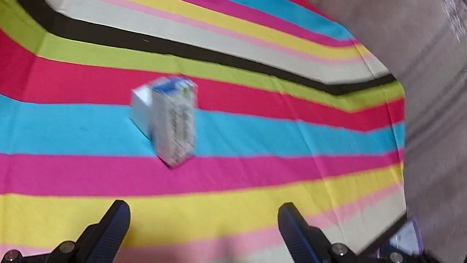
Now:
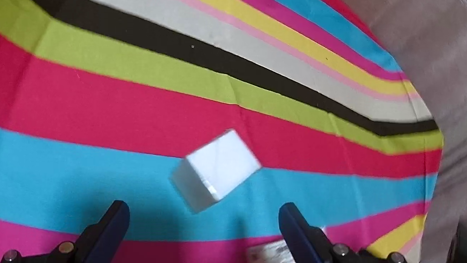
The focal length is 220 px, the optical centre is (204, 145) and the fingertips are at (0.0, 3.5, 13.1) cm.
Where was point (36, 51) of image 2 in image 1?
[38, 53]
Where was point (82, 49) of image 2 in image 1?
[68, 50]
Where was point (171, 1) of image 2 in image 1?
[127, 10]
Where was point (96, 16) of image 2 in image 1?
[76, 29]
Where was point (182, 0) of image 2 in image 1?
[136, 9]
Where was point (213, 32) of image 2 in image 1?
[160, 28]
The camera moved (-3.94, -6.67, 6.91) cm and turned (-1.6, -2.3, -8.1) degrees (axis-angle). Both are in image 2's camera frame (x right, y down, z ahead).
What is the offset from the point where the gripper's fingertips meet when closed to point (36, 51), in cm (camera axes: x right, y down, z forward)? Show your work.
Same point in image 1: (38, 53)
Lens distortion: too large to triangulate
Depth by eye ≈ 12.5 cm
Right of the camera ≈ -13.4 cm
Down from the camera ≈ -7.4 cm
From the fingertips = (right, down, depth) - fingertips = (-13.4, -7.4, 12.5) - (0.0, 3.5, 13.1) = (-13.4, -10.9, -0.6) cm
Would the fingertips close on that exact spot? no
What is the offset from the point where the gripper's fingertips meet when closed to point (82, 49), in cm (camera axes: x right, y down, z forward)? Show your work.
Same point in image 1: (68, 50)
Lens distortion: too large to triangulate
Depth by eye ≈ 15.3 cm
Right of the camera ≈ -10.4 cm
Down from the camera ≈ -8.2 cm
From the fingertips = (right, down, depth) - fingertips = (-10.4, -8.2, 15.3) - (0.0, 3.5, 13.1) = (-10.4, -11.7, 2.2) cm
Would the fingertips close on that exact spot? no
